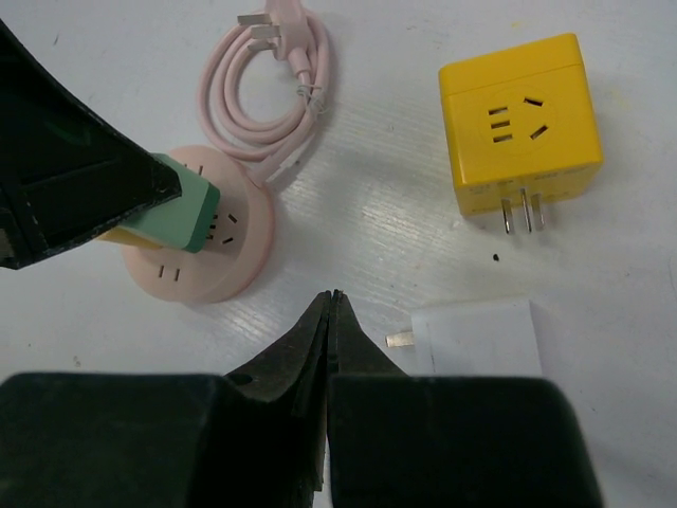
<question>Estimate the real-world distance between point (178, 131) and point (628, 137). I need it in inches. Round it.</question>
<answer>About 11 inches, straight-line.</answer>
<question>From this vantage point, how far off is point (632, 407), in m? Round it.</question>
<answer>Depth: 0.19 meters.</answer>
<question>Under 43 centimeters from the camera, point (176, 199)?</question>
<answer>yes</answer>
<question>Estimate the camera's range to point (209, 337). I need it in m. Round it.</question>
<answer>Roughly 0.27 meters from the viewpoint.</answer>
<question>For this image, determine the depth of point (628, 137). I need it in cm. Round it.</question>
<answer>Somewhere near 21 centimeters.</answer>
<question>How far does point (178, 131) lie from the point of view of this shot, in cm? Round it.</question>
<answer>About 31 centimeters.</answer>
